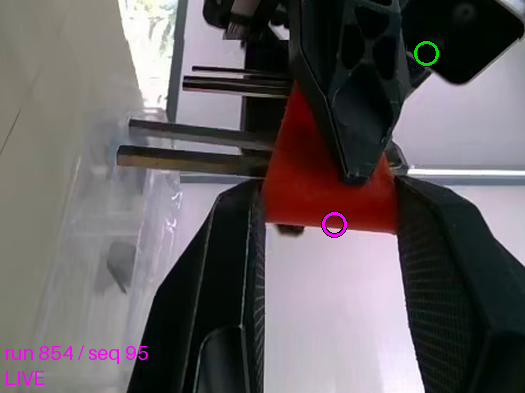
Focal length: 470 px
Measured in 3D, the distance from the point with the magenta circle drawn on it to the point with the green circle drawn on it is 9.1 cm.
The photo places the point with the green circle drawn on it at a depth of 15.8 cm.
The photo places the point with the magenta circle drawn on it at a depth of 9.8 cm.
